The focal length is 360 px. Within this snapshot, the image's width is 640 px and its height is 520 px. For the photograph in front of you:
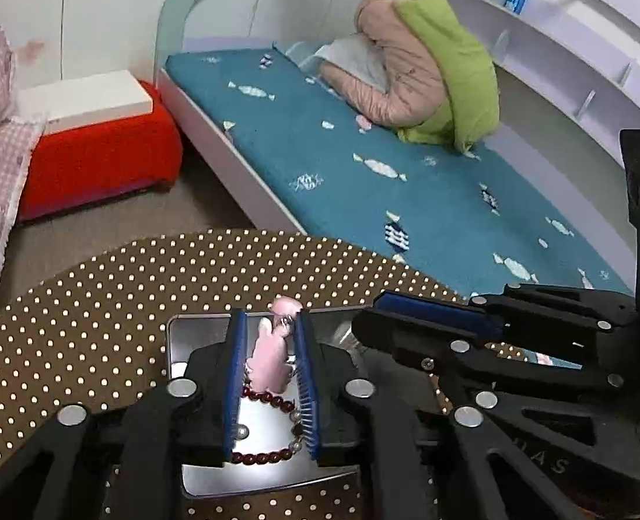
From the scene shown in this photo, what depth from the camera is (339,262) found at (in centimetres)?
32.8

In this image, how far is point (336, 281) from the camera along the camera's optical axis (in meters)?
0.31

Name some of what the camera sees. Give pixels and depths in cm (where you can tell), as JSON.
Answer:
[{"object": "small charm", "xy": [269, 356], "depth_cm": 11.5}, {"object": "metal tray", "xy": [205, 327], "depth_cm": 17.8}, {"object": "bead bracelet", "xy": [269, 400]}, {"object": "round table", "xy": [83, 321], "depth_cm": 20.8}]

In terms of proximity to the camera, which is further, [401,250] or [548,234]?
[548,234]

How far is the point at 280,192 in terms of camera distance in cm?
83.0

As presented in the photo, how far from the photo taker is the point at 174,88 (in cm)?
106.6

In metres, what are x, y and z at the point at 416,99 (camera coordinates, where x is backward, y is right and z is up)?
(-1.102, 0.344, 0.532)

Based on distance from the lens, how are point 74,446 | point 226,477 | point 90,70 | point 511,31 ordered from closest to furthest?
point 74,446
point 226,477
point 90,70
point 511,31

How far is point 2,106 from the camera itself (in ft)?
2.00

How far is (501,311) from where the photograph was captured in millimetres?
146

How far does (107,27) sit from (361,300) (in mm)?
1268

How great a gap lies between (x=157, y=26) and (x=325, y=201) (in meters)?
0.94

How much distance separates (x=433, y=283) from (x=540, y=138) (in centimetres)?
139.7

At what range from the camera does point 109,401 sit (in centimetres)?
18.4

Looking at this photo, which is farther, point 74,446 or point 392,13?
point 392,13

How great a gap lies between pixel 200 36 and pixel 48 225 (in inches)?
36.61

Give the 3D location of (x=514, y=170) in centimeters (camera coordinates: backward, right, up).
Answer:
(-142.9, 90.0, 38.0)

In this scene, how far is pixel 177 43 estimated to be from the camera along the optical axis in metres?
1.10
